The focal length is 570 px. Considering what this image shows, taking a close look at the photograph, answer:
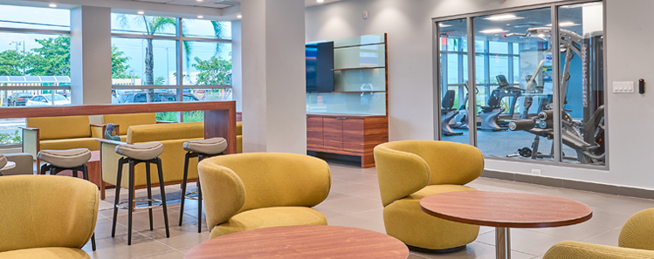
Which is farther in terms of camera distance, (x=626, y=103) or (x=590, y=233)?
(x=626, y=103)

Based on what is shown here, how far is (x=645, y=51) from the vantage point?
5.98 meters

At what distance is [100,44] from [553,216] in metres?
9.34

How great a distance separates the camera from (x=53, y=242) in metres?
2.79

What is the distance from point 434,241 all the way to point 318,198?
90cm

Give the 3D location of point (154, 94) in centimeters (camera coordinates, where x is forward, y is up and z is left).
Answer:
(1159, 71, 350)

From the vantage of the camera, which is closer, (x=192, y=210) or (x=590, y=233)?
(x=590, y=233)

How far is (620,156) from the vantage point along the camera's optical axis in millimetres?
6259

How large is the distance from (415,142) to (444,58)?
4.00 m

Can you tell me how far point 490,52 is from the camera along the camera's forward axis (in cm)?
762

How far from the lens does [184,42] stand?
1195cm

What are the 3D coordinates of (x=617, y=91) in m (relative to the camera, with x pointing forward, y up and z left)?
(6.23, 0.42, -3.18)

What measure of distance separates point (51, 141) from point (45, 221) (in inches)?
262

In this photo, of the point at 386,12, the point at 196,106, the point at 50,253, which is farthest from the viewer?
the point at 386,12

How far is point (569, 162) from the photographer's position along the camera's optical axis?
6.78m

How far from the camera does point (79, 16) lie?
1008 cm

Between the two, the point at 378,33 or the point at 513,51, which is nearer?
the point at 513,51

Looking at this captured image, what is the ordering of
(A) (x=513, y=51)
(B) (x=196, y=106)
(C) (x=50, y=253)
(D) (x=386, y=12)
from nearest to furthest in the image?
1. (C) (x=50, y=253)
2. (B) (x=196, y=106)
3. (A) (x=513, y=51)
4. (D) (x=386, y=12)

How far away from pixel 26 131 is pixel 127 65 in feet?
10.3

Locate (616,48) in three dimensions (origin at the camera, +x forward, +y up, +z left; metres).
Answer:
(6.22, 0.89, -3.17)

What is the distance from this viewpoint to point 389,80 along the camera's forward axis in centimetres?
885

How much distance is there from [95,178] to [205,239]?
10.0ft

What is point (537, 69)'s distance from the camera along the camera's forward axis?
711 cm
